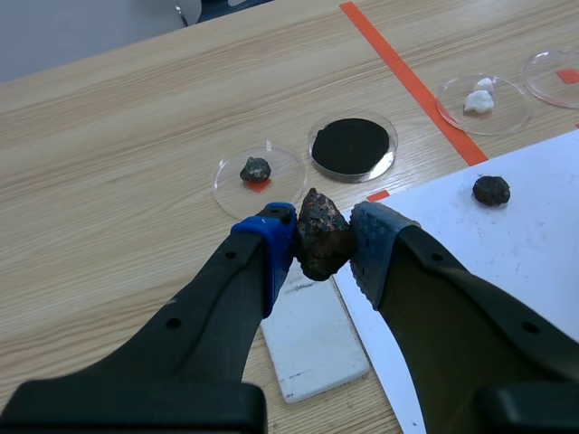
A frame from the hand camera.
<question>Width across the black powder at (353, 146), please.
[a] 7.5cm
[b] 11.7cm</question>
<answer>a</answer>
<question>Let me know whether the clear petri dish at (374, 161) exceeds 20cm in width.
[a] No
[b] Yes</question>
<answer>a</answer>
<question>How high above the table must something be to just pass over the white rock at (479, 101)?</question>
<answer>1.5cm</answer>
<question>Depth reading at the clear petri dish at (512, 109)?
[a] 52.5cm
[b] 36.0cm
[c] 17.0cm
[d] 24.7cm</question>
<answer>b</answer>
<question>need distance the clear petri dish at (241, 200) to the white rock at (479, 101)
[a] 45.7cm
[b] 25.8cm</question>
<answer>b</answer>
